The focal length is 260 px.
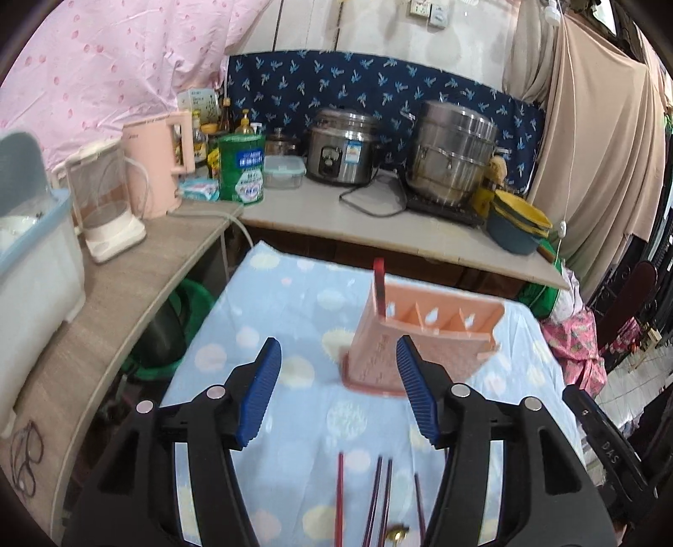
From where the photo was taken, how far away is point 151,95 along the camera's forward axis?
49.4 centimetres

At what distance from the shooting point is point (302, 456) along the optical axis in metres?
0.24

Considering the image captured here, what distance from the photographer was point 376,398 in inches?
12.43

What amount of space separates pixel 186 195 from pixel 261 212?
23.0 centimetres

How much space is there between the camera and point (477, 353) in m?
0.26

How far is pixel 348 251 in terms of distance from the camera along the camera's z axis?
0.72 m

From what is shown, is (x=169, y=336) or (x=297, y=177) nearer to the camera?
(x=169, y=336)

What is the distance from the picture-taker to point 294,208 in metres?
0.68

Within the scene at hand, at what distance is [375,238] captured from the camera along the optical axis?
2.014 ft

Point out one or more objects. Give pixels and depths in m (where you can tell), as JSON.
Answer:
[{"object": "pink kettle", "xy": [158, 158], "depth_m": 0.436}, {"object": "red chopstick", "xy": [379, 286]}, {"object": "green tin", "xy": [242, 166], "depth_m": 0.579}, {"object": "clear blender jug", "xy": [105, 202]}]

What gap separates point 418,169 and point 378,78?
466 millimetres

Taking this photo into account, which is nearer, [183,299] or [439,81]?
[183,299]

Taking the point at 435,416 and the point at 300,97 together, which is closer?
the point at 435,416

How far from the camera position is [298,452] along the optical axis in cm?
24.3

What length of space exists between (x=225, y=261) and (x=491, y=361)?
2.261 feet

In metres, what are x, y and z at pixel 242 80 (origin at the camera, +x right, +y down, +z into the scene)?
(-0.425, -0.855, 0.861)

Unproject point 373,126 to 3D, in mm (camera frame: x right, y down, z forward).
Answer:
(121, -494, 765)

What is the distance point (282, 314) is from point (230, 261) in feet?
1.35
